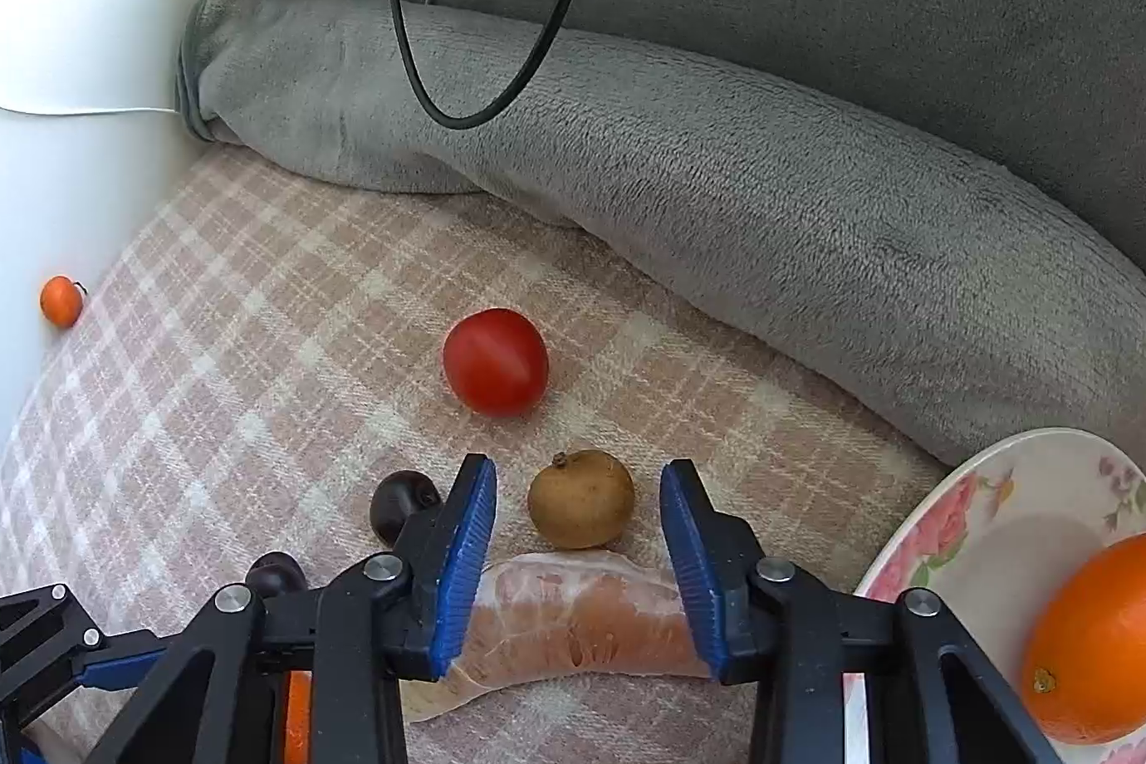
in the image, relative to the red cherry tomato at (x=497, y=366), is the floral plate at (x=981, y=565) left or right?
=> right
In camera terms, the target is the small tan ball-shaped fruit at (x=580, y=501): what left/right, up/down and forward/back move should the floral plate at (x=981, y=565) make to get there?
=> left: 4.4 inches, up: 1.0 inches and forward: 0.8 inches
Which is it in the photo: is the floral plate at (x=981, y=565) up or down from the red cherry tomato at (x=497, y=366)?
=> down
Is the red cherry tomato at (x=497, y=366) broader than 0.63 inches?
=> yes
